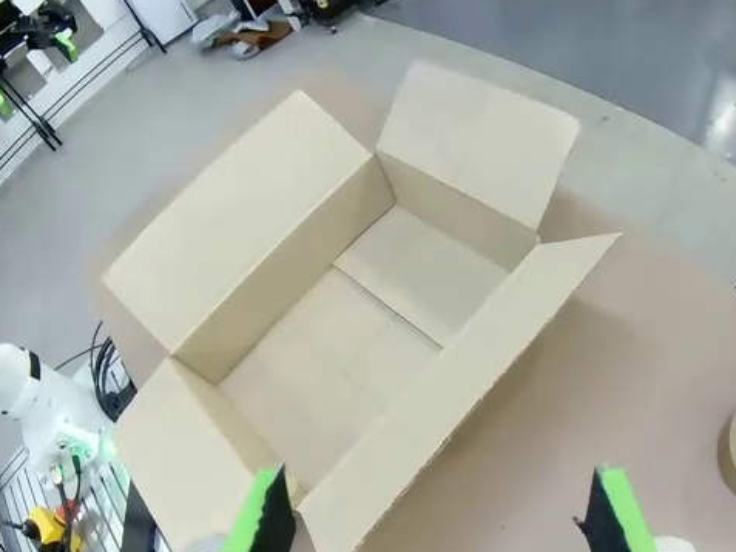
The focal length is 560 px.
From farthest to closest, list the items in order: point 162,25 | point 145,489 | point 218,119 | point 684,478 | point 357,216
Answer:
point 162,25 > point 218,119 > point 357,216 > point 145,489 > point 684,478

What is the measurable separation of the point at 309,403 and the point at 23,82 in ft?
12.126

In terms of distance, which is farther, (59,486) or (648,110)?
(648,110)

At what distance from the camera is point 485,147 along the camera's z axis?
56.2 centimetres

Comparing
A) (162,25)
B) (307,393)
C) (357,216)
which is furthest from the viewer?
(162,25)

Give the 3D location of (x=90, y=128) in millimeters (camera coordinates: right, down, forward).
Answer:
(-1862, -1010, 3301)

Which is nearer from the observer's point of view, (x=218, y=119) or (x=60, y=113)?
(x=218, y=119)

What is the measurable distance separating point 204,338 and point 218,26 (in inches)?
122.39

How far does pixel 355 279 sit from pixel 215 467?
303mm

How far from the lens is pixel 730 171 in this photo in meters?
1.584

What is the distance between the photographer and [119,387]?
3.011ft

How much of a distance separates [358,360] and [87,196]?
8.932 ft

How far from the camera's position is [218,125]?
2.684 metres

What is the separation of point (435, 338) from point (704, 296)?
1.020ft

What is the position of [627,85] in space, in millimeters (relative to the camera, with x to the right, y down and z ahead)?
(1017, -785, 1955)

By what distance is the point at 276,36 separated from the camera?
3.014 meters

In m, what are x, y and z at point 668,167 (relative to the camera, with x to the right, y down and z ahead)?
(1.020, -0.394, 1.676)

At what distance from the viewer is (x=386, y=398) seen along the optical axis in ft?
1.961

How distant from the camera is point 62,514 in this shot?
0.780 metres

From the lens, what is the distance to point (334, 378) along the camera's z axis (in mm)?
634

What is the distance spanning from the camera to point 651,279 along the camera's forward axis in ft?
1.853

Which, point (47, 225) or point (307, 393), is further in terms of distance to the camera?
point (47, 225)

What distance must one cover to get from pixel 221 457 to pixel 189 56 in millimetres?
3457
